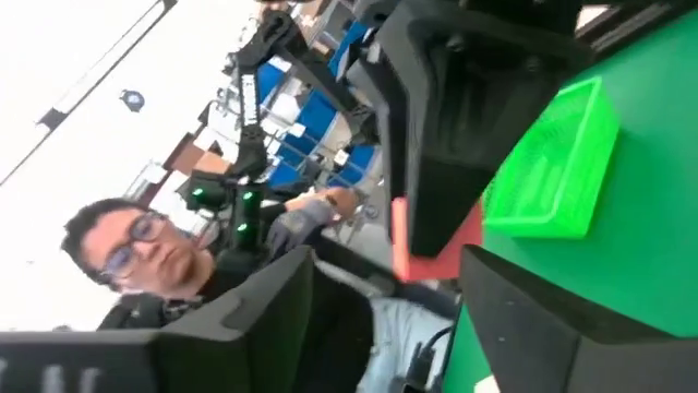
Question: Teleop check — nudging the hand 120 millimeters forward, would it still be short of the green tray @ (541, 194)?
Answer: yes

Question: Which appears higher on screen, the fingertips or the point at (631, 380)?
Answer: In the photo, the fingertips appear higher than the point at (631, 380).

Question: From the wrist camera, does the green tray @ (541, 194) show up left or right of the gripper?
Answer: I'm going with right.

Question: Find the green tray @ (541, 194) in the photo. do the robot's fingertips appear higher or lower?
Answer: The robot's fingertips are lower in the photo.

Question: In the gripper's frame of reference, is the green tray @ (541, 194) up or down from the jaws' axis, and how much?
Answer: The gripper should go 74 millimeters down.

